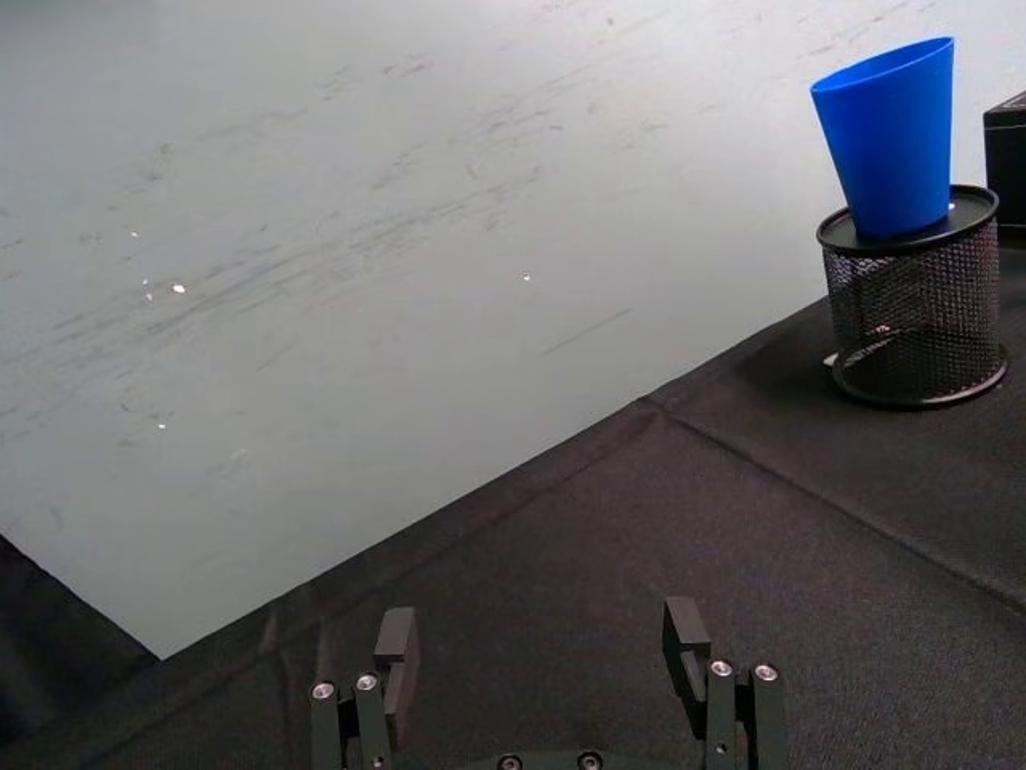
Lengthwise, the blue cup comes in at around 9.2 centimeters.
